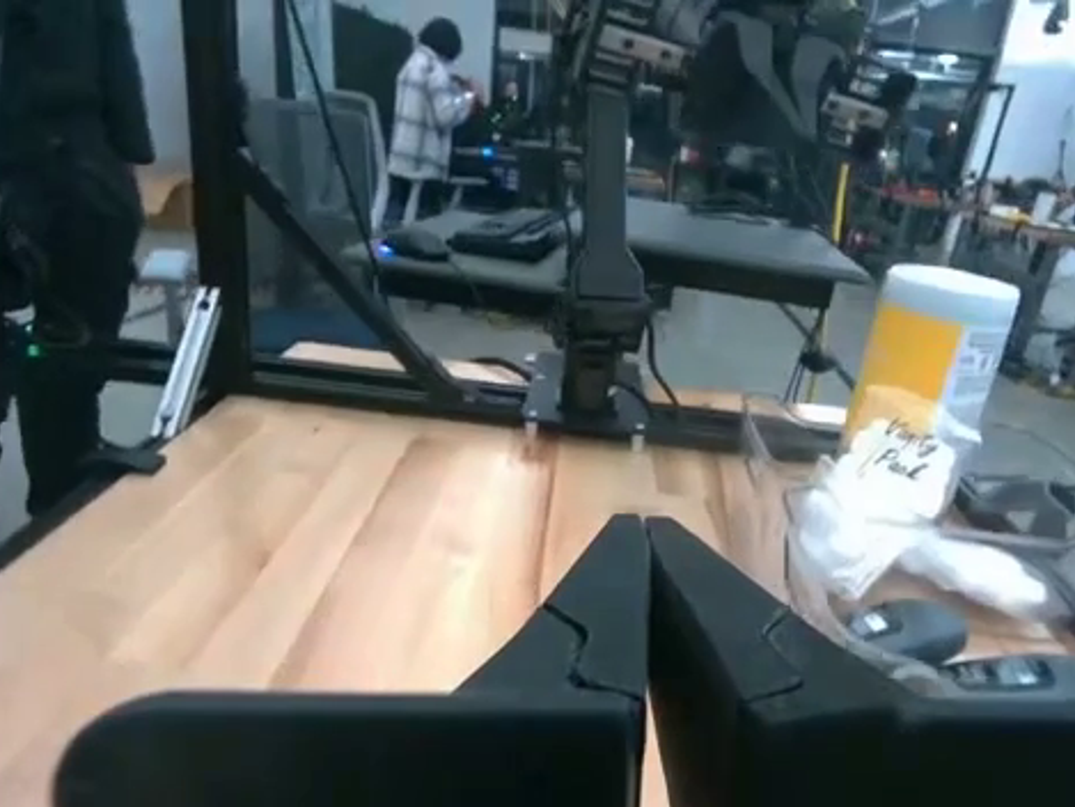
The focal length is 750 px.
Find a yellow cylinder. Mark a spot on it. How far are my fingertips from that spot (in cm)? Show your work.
Where the fingertips would meet: at (656, 544), depth ≈ 10.9 cm
Yellow cylinder: at (947, 308), depth ≈ 59.7 cm
Ahead = object depth - fingertip depth = 59.7 - 10.9 = 48.8 cm
Right of the fingertips ≈ 28.3 cm
Down from the fingertips ≈ -10.7 cm
Straight-line distance = sqrt(ahead^2 + right^2 + down^2) = sqrt(48.8^2 + 28.3^2 + (-10.7)^2) = 57.4 cm
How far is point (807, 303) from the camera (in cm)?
108.3
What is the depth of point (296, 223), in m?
0.678
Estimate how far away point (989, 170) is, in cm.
495.7
